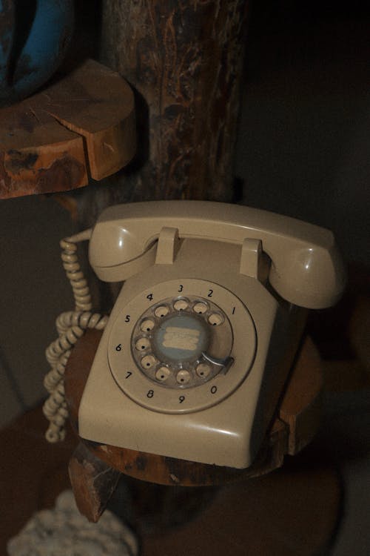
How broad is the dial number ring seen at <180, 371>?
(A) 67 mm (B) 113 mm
(B) 113 mm
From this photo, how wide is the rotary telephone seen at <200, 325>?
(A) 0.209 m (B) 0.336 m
(A) 0.209 m
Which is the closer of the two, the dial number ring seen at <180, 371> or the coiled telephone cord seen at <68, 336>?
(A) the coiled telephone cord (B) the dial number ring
(B) the dial number ring
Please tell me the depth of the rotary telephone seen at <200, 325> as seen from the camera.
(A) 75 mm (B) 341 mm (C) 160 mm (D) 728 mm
(D) 728 mm
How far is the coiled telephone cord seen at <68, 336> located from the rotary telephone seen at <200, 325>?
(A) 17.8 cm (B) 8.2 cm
(A) 17.8 cm
